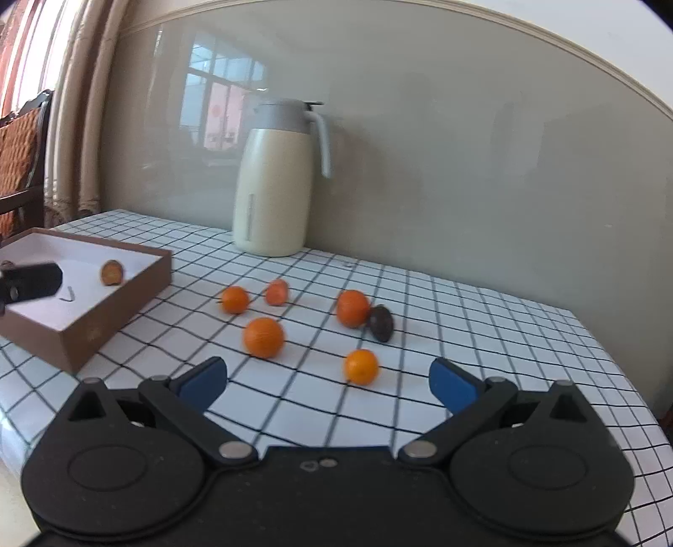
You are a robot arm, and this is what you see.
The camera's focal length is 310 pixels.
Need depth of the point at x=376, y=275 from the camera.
54.6 centimetres
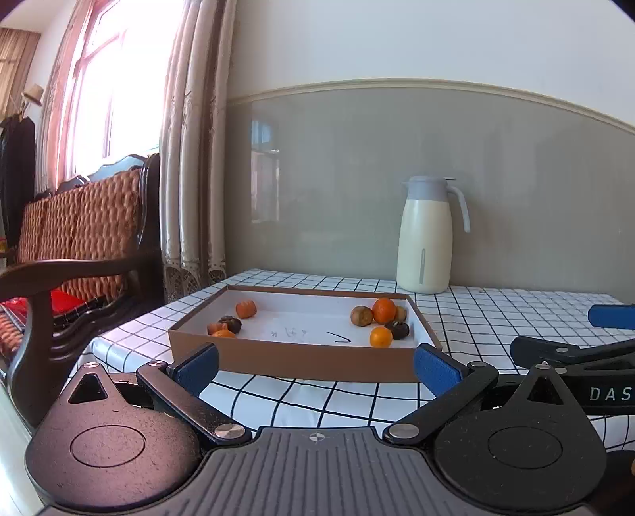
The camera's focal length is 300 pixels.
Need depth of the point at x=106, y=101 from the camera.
114.3 centimetres
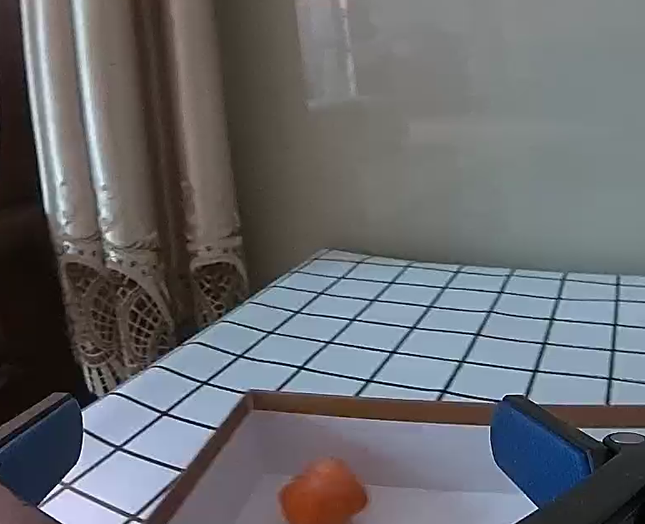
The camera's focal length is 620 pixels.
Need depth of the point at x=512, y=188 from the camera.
55.6 centimetres
